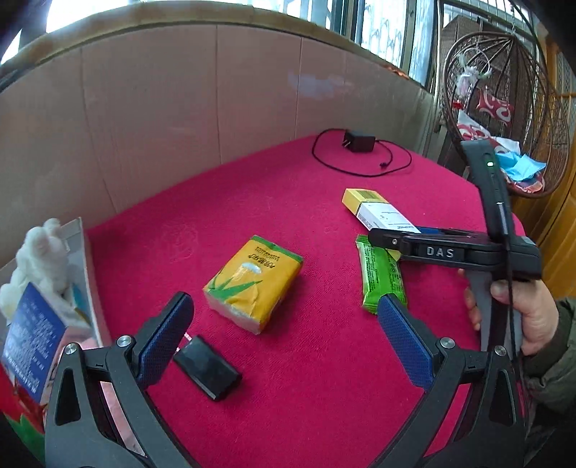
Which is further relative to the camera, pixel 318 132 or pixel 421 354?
pixel 318 132

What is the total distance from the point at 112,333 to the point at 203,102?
12.64 inches

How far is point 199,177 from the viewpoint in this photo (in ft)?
1.084

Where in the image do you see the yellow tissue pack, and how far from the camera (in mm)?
(253, 284), 161 mm

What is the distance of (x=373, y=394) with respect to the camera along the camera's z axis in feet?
0.416

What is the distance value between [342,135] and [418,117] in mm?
1403

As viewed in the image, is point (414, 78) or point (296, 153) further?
point (414, 78)

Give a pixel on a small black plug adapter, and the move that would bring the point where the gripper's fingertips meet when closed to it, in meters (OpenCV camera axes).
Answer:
(207, 367), offset (-0.051, 0.051, -0.010)

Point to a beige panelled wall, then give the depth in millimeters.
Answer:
(179, 107), 253 millimeters

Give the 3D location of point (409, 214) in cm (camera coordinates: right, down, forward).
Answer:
(18.8, -3.3, 29.7)

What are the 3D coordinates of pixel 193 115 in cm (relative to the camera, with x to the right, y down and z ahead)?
(-13.7, -18.1, 27.7)

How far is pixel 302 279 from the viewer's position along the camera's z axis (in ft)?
0.672

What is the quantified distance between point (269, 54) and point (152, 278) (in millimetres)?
398

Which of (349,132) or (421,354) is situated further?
(349,132)

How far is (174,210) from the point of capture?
266 mm

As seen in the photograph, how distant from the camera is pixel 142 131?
0.230 m

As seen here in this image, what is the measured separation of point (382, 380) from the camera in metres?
0.135

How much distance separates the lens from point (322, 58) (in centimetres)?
38.8

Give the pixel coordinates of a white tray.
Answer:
(84, 273)

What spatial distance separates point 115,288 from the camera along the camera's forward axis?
171mm

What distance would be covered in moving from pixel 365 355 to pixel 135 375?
161 mm

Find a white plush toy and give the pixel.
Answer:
[39, 252]

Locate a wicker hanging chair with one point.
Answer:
[504,107]
